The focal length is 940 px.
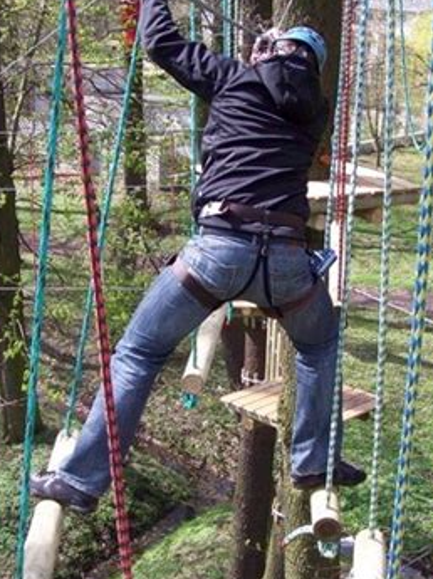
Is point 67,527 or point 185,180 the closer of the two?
point 67,527

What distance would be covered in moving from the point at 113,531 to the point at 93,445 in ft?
17.9

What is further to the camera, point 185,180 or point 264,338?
point 185,180

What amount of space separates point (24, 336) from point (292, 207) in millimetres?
5291

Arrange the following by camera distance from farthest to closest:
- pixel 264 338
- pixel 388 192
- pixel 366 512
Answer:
pixel 366 512
pixel 264 338
pixel 388 192

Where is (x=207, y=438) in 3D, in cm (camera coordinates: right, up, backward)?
(-9, -139, -867)

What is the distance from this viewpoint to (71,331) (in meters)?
10.1

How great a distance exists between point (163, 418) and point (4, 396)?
1618 millimetres

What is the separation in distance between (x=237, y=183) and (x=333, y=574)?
171 cm

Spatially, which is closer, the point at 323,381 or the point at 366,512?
the point at 323,381

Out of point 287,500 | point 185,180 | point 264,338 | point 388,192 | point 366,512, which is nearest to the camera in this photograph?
point 388,192

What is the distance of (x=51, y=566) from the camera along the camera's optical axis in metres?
2.02

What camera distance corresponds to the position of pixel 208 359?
11.8 ft

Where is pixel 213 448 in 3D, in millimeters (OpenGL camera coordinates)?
(-23, -1470, -8592)

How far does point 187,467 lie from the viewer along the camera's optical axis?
833cm

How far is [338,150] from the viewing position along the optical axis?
329 cm

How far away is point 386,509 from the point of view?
722 cm

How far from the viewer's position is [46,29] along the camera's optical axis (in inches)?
334

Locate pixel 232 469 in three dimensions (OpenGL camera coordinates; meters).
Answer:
(0.15, -1.63, -8.45)

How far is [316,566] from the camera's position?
133 inches

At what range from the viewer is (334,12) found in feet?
11.9

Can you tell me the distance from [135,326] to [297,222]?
50 cm

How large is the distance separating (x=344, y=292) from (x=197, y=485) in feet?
18.8
